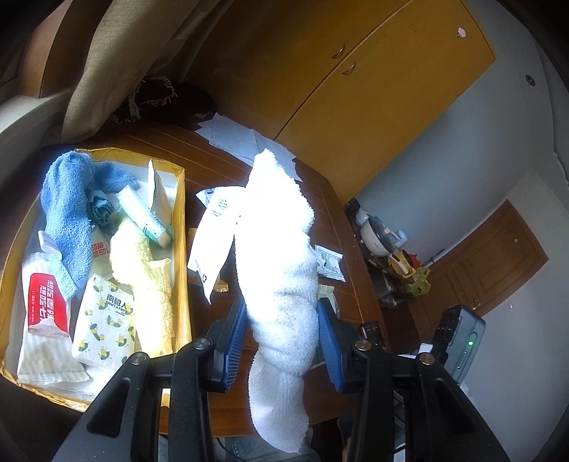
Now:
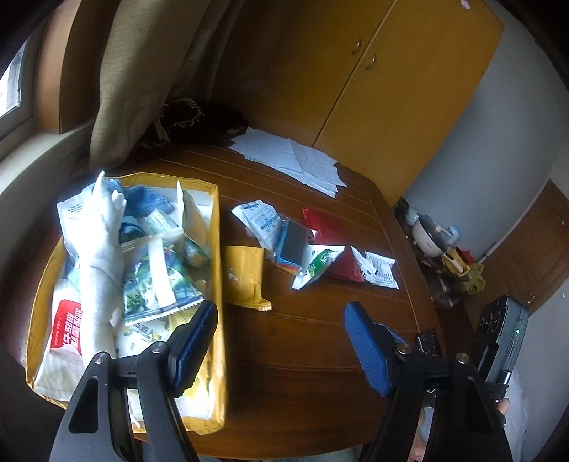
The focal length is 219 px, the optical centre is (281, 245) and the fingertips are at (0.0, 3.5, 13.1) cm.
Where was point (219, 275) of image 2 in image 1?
[184, 256]
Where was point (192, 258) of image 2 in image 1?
[160, 238]
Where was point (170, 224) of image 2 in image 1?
[140, 202]
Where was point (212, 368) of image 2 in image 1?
[177, 344]
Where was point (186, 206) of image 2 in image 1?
[156, 186]
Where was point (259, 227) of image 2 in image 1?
[220, 212]
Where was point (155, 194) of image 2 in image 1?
[122, 171]
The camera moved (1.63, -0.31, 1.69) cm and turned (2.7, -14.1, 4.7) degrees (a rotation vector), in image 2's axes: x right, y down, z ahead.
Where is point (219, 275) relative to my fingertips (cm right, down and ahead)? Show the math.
In image 1: (184, 256)
Lens distortion: too large to triangulate
Estimated depth ≈ 20.0 cm
Right of the camera ≈ -5.8 cm
Down from the camera ≈ 2.9 cm
From the fingertips = (right, down, depth) - fingertips = (-5.8, 2.9, 20.0) - (0.0, 3.5, 13.1) = (-5.8, -0.6, 6.9) cm
Is that point where the fingertips would close? no
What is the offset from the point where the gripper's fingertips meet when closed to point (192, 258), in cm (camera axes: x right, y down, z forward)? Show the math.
In image 1: (160, 238)
Lens distortion: too large to triangulate
Estimated depth ≈ 20.1 cm
Right of the camera ≈ -8.6 cm
Down from the camera ≈ 1.3 cm
From the fingertips = (right, down, depth) - fingertips = (-8.6, 1.3, 20.1) - (0.0, 3.5, 13.1) = (-8.6, -2.2, 7.0) cm
Is that point where the fingertips would close? no
